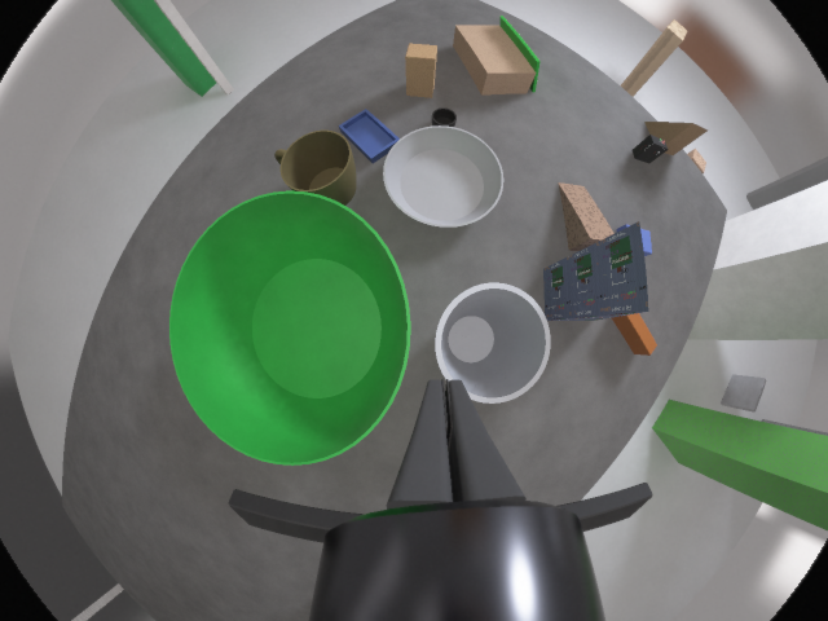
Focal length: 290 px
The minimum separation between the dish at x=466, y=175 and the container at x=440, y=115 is 1.3 cm.
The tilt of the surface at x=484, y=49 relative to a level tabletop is 0°.
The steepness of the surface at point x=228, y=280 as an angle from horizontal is 72°.
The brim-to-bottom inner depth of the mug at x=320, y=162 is 6.9 cm.
